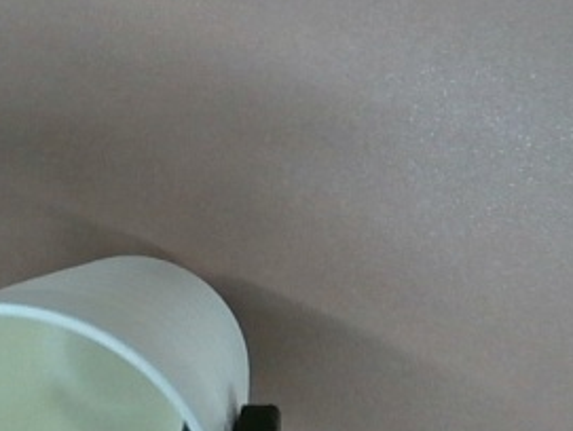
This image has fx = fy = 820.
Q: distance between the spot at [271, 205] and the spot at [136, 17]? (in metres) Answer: Approx. 0.062 m
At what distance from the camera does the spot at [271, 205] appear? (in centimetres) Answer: Approx. 22.2 cm
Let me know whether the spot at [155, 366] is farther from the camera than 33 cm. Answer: No
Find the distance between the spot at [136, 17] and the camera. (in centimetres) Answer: Approx. 21.7 cm
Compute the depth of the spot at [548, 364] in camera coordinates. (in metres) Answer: Approx. 0.226 m
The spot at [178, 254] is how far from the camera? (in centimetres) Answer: Approx. 22.4 cm
